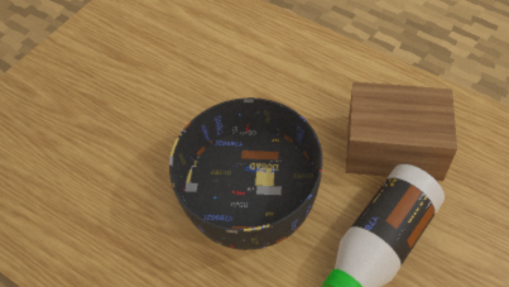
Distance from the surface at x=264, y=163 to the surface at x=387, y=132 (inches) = 4.3
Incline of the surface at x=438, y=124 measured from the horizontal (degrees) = 0
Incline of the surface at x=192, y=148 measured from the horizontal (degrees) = 83
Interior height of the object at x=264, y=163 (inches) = 1.7
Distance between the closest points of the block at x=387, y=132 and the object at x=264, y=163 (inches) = 0.9
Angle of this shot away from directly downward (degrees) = 32
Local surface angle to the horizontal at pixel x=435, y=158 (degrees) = 90
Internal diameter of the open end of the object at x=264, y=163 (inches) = 4.5
